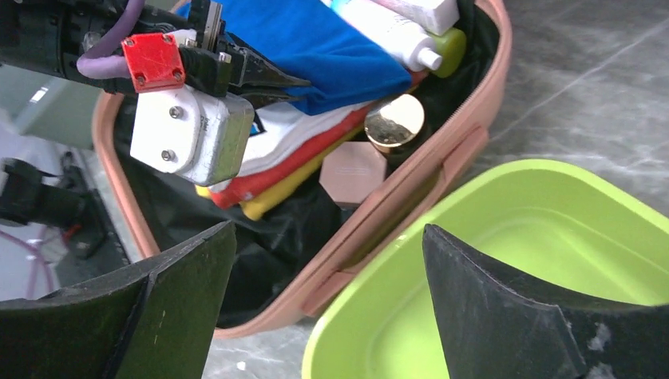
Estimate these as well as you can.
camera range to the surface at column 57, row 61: 18.6 centimeters.
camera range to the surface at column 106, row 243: 55.3 centimeters.
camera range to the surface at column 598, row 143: 31.5 centimeters.
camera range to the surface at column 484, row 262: 9.7 centimeters.
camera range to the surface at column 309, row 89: 30.1 centimeters.
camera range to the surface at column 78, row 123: 60.2 centimeters.
